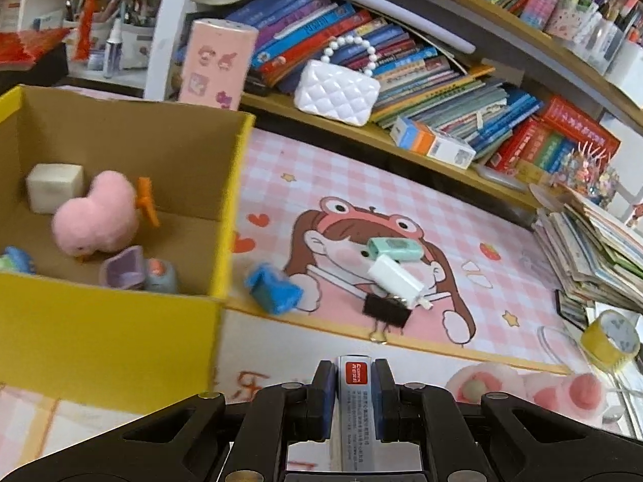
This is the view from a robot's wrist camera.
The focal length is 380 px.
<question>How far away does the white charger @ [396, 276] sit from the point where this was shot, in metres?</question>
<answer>About 0.345 metres from the camera.</answer>
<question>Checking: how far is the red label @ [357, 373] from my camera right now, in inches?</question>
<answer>That's 5.0 inches.</answer>
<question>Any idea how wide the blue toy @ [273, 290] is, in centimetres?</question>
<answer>roughly 3.2 centimetres</answer>
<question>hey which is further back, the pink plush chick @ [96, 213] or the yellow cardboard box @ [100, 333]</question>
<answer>The pink plush chick is further away.</answer>
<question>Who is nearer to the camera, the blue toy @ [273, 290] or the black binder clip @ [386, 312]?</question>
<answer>The blue toy is closest.</answer>
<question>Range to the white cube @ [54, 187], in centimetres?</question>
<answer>Around 25.9 centimetres.</answer>
